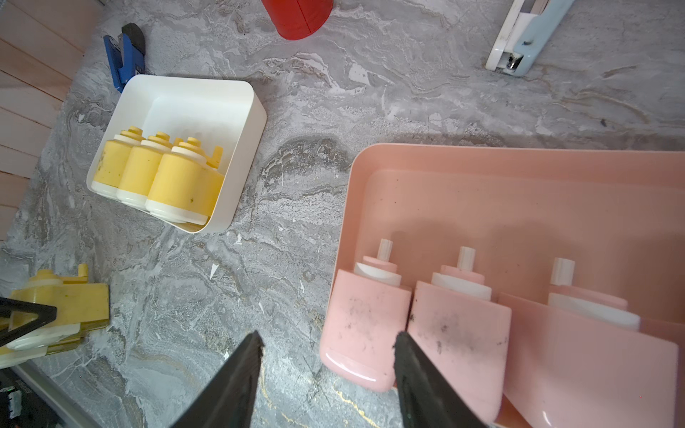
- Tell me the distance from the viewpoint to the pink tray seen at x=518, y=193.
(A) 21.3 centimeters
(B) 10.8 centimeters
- A
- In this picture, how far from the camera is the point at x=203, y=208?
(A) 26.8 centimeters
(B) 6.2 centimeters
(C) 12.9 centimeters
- A
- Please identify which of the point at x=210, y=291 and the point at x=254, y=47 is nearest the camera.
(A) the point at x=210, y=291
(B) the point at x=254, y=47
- A
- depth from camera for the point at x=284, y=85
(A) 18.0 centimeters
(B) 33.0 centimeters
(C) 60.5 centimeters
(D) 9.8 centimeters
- B
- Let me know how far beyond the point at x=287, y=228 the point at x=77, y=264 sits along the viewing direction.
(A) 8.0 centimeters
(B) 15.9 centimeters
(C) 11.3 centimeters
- C
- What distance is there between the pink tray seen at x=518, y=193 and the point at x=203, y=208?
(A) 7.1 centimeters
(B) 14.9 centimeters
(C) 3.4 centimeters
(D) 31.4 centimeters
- D
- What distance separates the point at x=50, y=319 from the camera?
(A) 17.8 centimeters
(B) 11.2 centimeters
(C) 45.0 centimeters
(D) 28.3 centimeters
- D
